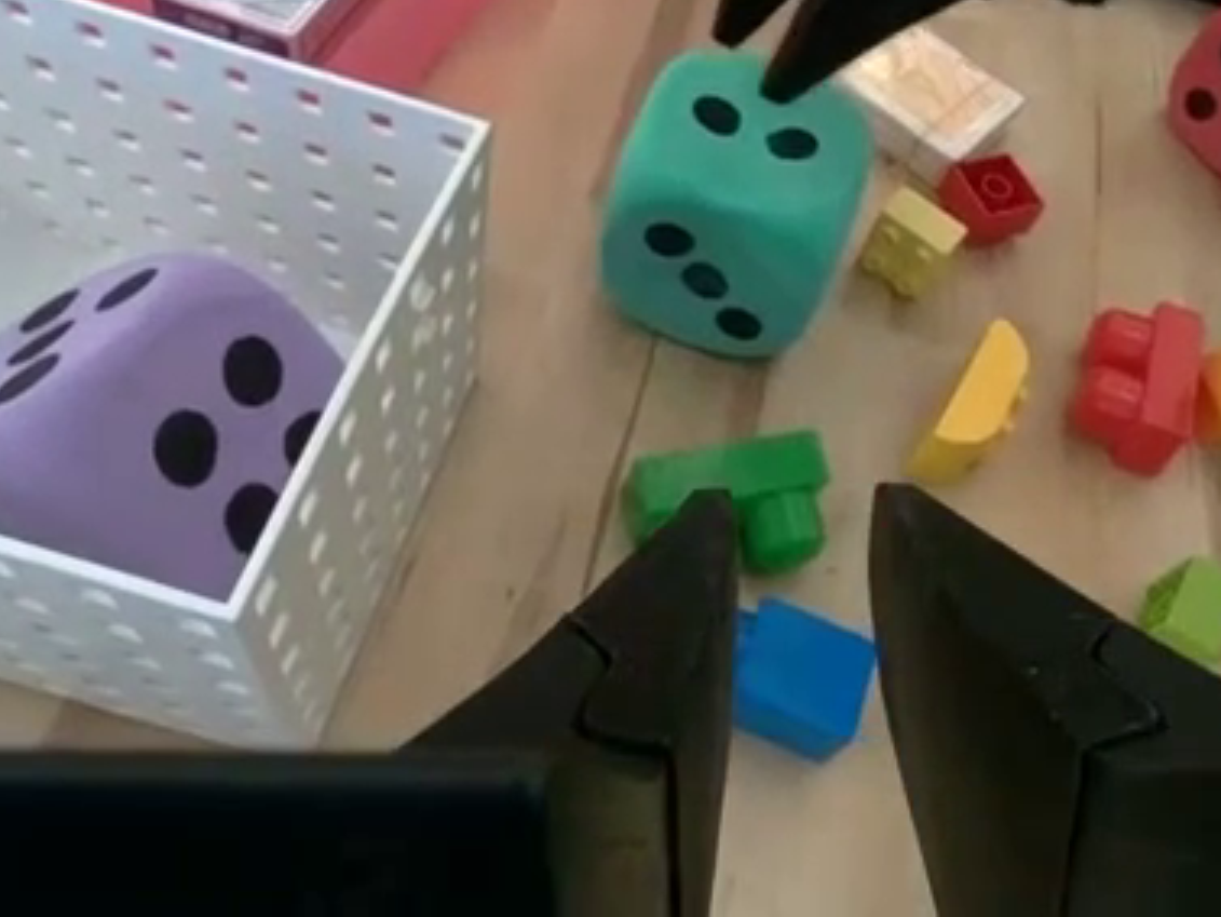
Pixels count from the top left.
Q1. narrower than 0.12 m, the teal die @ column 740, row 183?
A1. yes

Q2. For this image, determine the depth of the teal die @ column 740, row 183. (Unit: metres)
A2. 0.342 m

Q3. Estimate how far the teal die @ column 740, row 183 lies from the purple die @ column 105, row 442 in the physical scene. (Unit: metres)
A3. 0.197 m

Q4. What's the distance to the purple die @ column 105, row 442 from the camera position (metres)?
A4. 0.223 m

